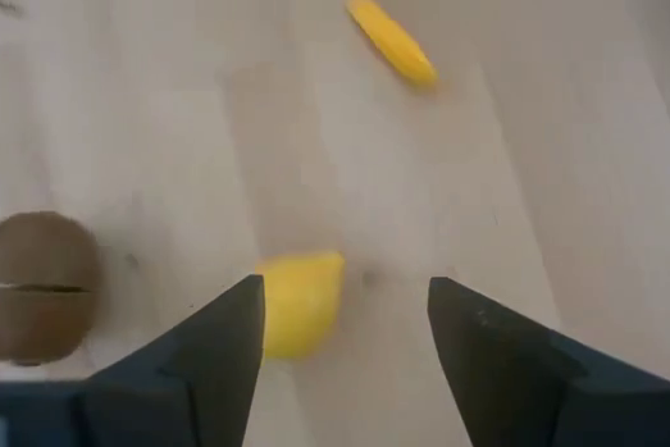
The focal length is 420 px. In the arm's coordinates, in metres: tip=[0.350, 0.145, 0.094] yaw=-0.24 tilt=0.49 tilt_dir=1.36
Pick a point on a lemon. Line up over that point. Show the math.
Lemon: pixel (297, 301)
Where the gripper would land: (342, 291)
Error right in the image ≈ -0.018 m
Error up in the image ≈ -0.005 m
Image right, in the arm's axes = (cos(yaw), sin(yaw)) = (cos(-0.24), sin(-0.24)) = (0.971, -0.238)
Image up, in the arm's axes = (-sin(yaw), cos(yaw)) = (0.238, 0.971)
Move = error right × image right + error up × image up = -0.018 × (0.971, -0.238) + (-0.005) × (0.238, 0.971) = (-0.019, -0.001) m
Goal = tip + move = (0.350, 0.145) + (-0.019, -0.001) = (0.331, 0.144) m
Distance to move = √((-0.019)² + (-0.001)²) = 0.019 m
Lined up before the move (within 0.02 m)? 0.019 < 0.02, so yes
